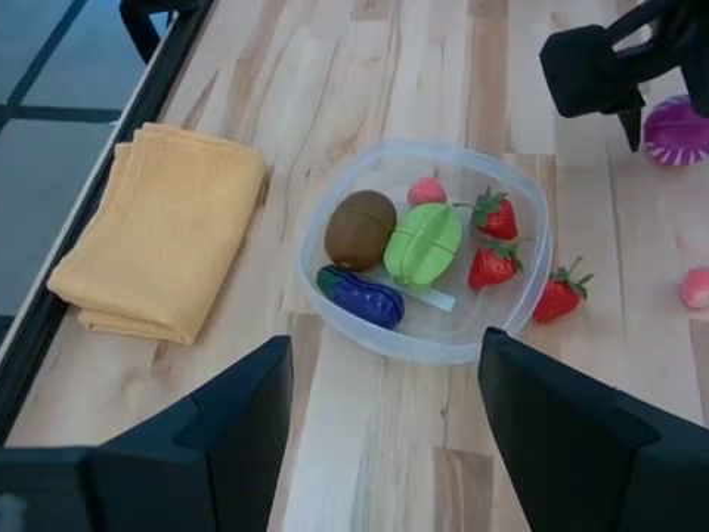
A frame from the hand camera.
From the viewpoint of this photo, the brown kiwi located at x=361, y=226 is thirty-five centimetres away.
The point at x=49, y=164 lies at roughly one hundred sixty-six centimetres from the camera.
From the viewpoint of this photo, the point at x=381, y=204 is thirty-six centimetres away.
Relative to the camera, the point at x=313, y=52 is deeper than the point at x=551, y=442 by forty-six centimetres.
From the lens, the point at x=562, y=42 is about thirty-five centimetres away.
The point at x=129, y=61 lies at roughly one hundred ninety-one centimetres from the camera.
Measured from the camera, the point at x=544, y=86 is forty-seven centimetres away.
